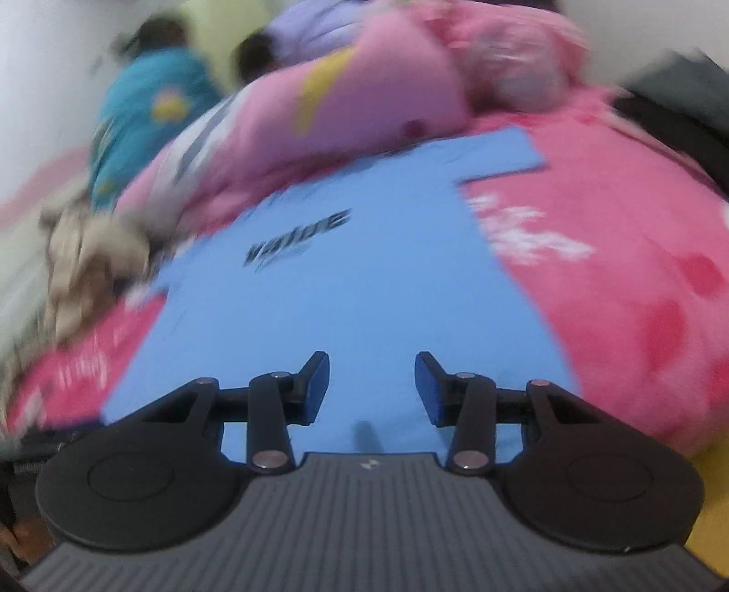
Compute the depth of the surface at (569, 153) in camera coordinates. A rough figure will do. ~36 centimeters
Is distance camera to the surface at (582, 229) smaller than 56 centimeters? (yes/no) yes
Could you work out the distance between the surface at (313, 273) and the surface at (157, 88)? A rough figure will do. ~84 centimeters
how far between the surface at (569, 153) and the surface at (377, 297)
A rough figure will do. ~32 centimeters
Can you tell me which is farther away, the surface at (377, 297) or the surface at (369, 71)? the surface at (369, 71)
What's the distance to the surface at (248, 124) from the camera position? A rough figure will do. ~57 centimeters
Measure the surface at (582, 229) to the surface at (248, 124), straight line. A rough figure will do. ~58 centimeters
